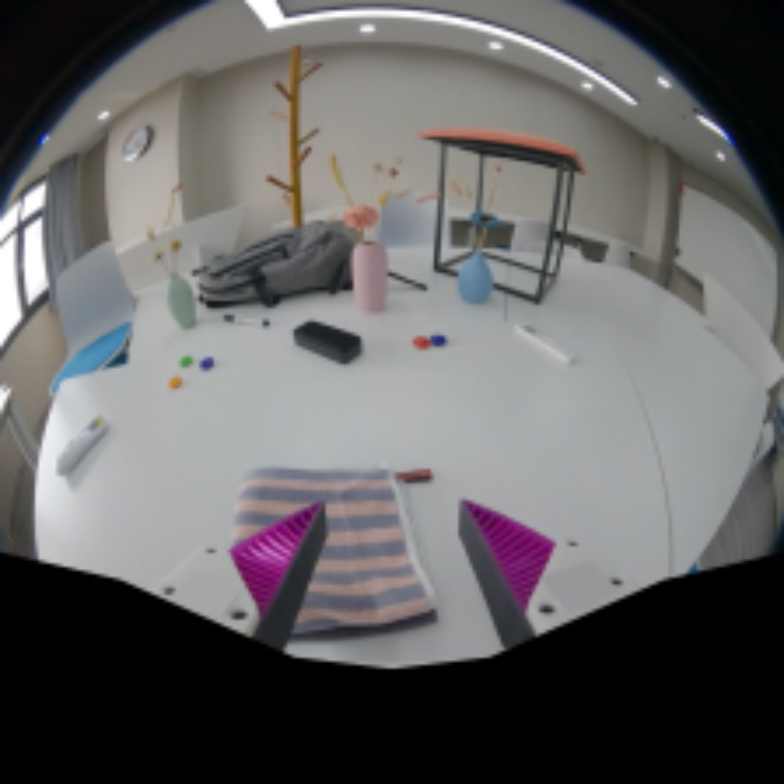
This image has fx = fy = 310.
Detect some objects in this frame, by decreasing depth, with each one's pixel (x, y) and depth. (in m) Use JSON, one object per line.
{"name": "blue and white chair", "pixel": [530, 236], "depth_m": 2.040}
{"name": "blue and white chair", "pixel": [407, 222], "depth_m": 1.484}
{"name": "gray backpack", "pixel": [309, 257], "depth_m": 0.692}
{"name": "blue vase", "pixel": [474, 278], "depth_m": 0.682}
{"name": "pink vase", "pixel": [369, 260], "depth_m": 0.593}
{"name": "green vase", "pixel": [180, 295], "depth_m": 0.582}
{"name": "striped cloth", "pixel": [365, 575], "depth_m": 0.238}

